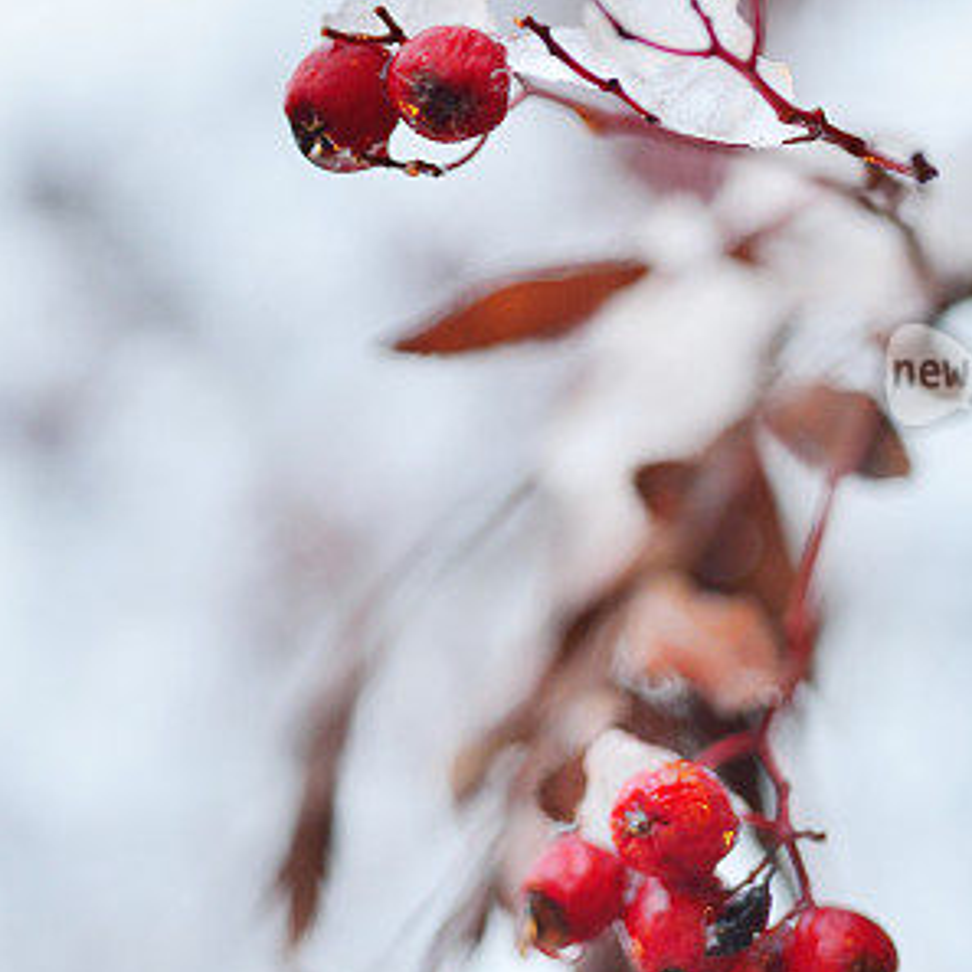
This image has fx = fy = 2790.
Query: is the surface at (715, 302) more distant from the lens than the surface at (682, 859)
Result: Yes.
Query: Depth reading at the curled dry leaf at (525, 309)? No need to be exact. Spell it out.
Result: Twenty-one centimetres.
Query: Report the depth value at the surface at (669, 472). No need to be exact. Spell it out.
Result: Twenty-one centimetres.
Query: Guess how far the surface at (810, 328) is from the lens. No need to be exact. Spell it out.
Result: Twenty-two centimetres.
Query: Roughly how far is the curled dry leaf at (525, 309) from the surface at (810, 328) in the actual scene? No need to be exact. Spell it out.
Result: Two centimetres.
